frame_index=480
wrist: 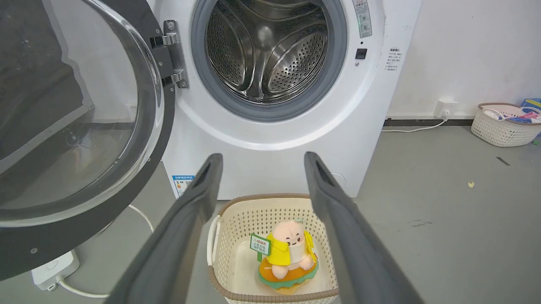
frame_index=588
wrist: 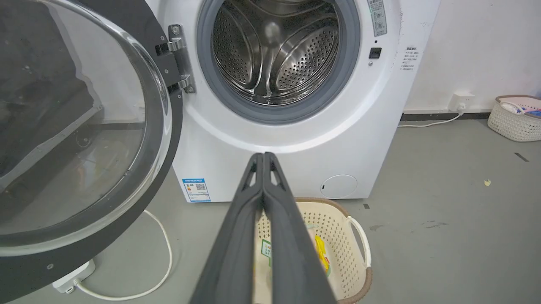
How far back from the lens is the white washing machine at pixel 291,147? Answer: Depth: 22.1 inches.
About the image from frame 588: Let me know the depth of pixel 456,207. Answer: Estimated at 26.4 inches.
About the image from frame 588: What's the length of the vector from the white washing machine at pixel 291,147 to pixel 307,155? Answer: Roughly 1.9 inches in a straight line.
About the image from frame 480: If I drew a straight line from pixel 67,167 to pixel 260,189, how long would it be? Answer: That's roughly 18.3 inches.
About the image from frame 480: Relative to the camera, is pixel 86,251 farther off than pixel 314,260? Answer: yes
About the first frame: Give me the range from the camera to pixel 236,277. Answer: Looks like 20.0 inches.
